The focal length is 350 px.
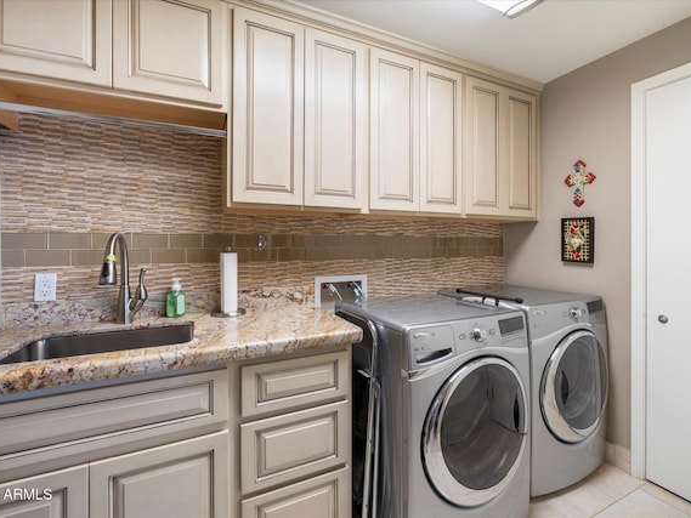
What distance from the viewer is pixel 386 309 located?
1.75m

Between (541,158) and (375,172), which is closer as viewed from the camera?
(375,172)

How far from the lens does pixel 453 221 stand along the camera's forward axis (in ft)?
8.23

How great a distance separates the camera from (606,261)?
2.04 meters

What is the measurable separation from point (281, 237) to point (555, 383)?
5.40 feet

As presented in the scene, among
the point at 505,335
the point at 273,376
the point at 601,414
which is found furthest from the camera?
the point at 601,414

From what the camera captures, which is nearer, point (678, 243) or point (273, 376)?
point (273, 376)

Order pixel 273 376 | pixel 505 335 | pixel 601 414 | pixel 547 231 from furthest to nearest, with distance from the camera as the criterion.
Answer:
pixel 547 231
pixel 601 414
pixel 505 335
pixel 273 376

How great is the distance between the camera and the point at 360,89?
1734mm

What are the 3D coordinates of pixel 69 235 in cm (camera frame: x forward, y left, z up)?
(153, 119, 10)

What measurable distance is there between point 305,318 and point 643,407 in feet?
6.34

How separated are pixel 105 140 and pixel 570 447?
2746 millimetres

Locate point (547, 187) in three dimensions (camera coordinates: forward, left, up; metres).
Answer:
(2.36, -1.39, 0.49)

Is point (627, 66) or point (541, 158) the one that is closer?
point (627, 66)

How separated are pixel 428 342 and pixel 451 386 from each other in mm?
206

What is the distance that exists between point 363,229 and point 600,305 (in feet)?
4.84

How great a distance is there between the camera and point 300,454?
1.30 metres

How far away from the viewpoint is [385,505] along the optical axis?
1.44 metres

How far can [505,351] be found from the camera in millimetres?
1546

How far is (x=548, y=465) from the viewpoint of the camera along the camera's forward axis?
5.76 ft

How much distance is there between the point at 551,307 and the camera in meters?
1.79

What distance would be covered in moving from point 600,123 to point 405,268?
147 centimetres

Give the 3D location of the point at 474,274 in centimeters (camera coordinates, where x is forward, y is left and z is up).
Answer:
(261, -98, -12)
